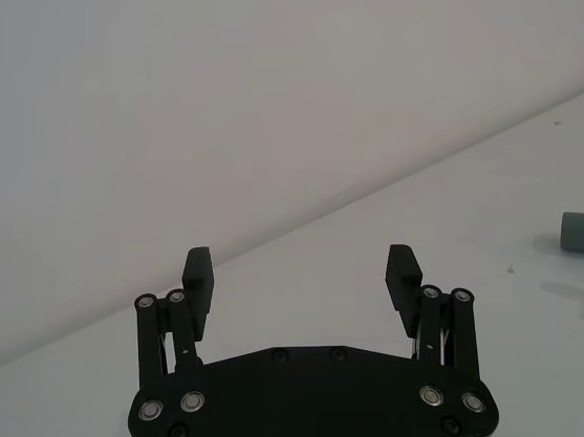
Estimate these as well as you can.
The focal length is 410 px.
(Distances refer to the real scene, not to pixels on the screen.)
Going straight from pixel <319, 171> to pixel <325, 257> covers 10.4 centimetres.
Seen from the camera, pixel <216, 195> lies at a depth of 35.6 centimetres.
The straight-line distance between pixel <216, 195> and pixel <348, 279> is 13.3 centimetres.
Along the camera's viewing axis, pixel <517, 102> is 55.2 centimetres out.
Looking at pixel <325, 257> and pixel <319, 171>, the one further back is pixel <319, 171>.
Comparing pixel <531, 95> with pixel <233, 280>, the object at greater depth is pixel <531, 95>.
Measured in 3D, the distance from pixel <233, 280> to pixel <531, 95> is 49.0 centimetres.
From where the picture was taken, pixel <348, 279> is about 31.4 centimetres away.
